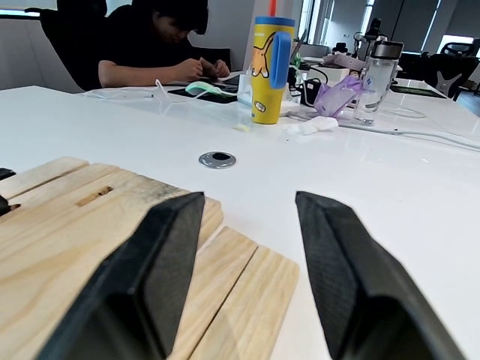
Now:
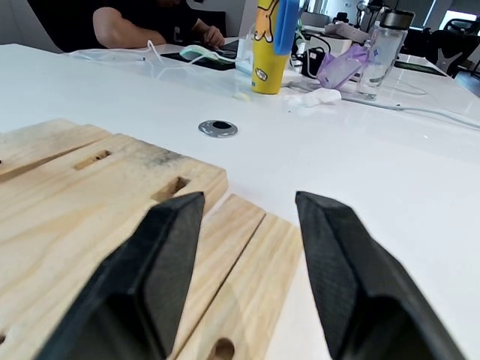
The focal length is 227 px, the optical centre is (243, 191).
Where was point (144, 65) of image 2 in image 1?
[152, 102]
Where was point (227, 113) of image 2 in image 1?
[227, 144]
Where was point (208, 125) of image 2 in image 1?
[208, 157]
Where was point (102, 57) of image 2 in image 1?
[113, 95]
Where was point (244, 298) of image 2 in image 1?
[231, 338]
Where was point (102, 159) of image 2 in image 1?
[104, 195]
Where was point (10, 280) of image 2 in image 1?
[6, 319]
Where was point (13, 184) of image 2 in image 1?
[17, 222]
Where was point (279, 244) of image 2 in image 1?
[270, 278]
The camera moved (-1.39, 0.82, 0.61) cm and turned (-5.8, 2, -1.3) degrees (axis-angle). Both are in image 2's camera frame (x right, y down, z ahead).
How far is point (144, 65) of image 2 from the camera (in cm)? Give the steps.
Same point in image 1: (152, 102)
Lens distortion: small
Without the rotation = (152, 102) rotated by (5.8, -2, 1.3) degrees = (140, 70)
Parallax in y = 70 - 65 = 5 px, too small to triangulate
Depth by eye ≈ 61.3 cm
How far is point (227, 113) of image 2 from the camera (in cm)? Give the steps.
Same point in image 1: (227, 144)
Lens distortion: small
Without the rotation = (227, 144) rotated by (5.8, -2, 1.3) degrees = (220, 119)
Parallax in x = 220 - 227 = -7 px, too small to triangulate
Depth by eye ≈ 40.4 cm
